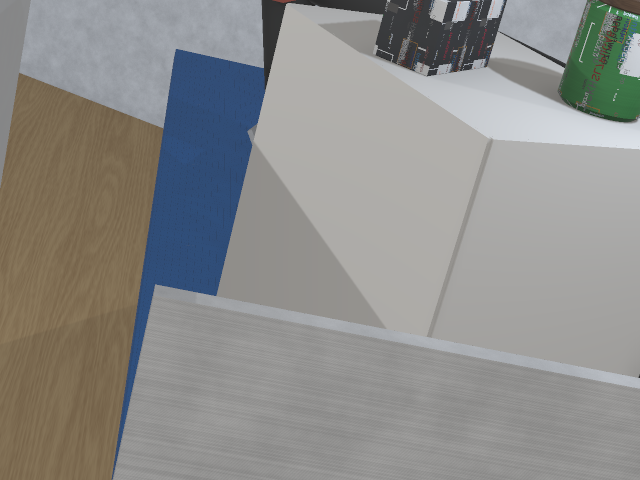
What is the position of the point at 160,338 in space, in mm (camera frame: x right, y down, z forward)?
(-125, 77, 1009)

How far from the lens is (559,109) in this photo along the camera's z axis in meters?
1.283

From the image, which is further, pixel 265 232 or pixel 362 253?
pixel 265 232

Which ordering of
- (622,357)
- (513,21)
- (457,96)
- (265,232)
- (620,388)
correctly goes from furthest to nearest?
(513,21) → (265,232) → (622,357) → (457,96) → (620,388)

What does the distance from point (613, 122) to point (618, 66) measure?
58 mm

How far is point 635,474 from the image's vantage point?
3.573 feet

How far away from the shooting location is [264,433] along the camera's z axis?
104.9cm

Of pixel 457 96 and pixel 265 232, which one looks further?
pixel 265 232

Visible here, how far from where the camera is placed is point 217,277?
6.224ft

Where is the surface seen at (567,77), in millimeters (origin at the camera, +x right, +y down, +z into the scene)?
(252, -165, 1305)

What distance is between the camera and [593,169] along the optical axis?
1.196m

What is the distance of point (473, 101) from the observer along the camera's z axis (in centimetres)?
122.7

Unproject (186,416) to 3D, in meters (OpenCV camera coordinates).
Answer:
(-0.108, 0.143, 1.038)

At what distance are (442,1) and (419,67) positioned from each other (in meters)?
0.069

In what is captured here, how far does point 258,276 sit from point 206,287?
0.399 m

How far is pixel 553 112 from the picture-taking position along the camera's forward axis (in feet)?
4.151

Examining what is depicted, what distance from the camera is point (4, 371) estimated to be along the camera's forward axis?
326.5 centimetres

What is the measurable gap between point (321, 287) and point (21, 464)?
1767mm

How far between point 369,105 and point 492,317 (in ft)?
0.803

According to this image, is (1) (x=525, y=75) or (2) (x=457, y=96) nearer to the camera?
(2) (x=457, y=96)

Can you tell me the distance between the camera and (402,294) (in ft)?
4.030

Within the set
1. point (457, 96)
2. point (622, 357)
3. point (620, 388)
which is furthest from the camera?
point (622, 357)

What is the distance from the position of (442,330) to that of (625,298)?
0.224m
